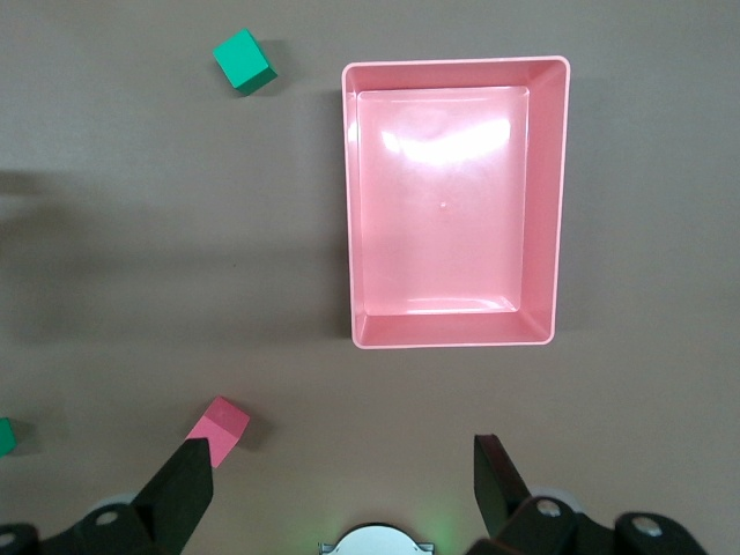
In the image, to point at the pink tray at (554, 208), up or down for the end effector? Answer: up
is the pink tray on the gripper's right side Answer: yes
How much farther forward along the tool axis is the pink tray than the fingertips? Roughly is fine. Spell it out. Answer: three hundred sixty millimetres
